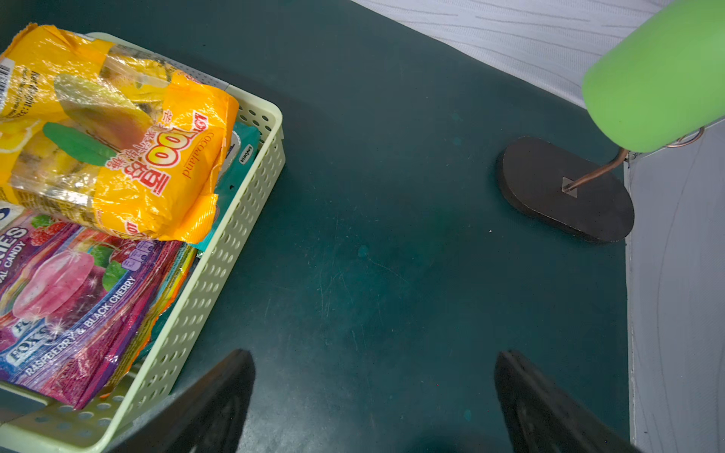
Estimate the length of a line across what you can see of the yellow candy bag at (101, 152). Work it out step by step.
Real size ≈ 14.7 cm
Endpoints: (82, 224), (131, 48)
Apparent size = sqrt((131 - 82)^2 + (224 - 48)^2) = 183 px
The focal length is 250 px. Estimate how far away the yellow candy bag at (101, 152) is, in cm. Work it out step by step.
Distance = focal length * real size / apparent size = 250 * 14.7 / 183 = 20.1 cm
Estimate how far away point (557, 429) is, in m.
0.061
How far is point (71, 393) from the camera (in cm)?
19.0
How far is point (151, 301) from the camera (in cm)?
22.8
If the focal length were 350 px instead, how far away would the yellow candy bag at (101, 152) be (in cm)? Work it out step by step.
Distance = focal length * real size / apparent size = 350 * 14.7 / 183 = 28.1 cm
